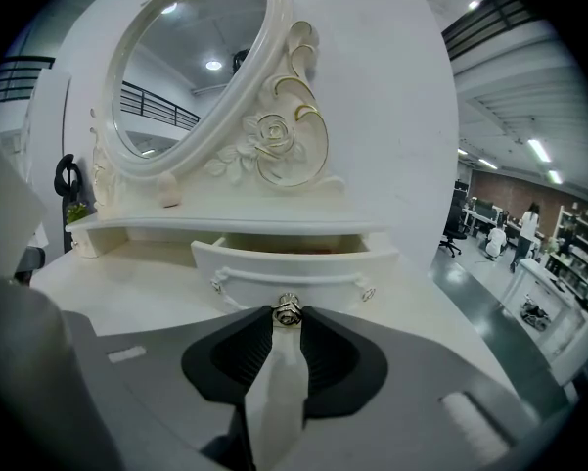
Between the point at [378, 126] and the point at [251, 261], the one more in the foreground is the point at [251, 261].
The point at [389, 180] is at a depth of 25 cm.
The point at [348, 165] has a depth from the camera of 23 cm.
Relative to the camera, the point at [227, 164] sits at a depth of 23 cm.
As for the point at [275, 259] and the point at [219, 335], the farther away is the point at [275, 259].
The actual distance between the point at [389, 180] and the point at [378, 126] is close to 10 cm.
